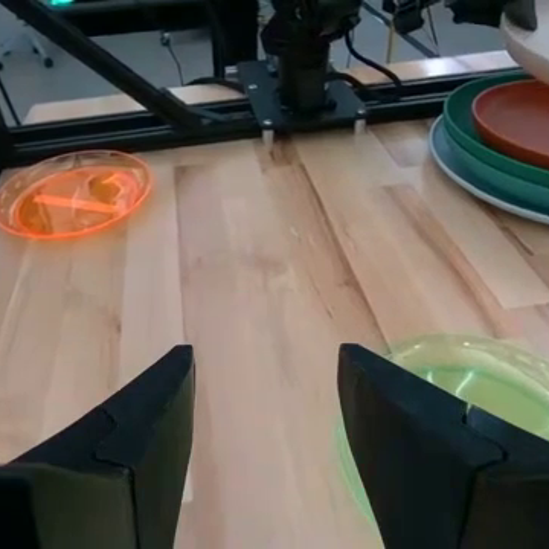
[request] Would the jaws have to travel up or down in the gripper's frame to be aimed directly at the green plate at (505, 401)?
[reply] Shift down.
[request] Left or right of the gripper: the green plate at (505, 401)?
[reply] I'd say right.
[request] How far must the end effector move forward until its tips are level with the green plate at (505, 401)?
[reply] 15.3 cm forward.
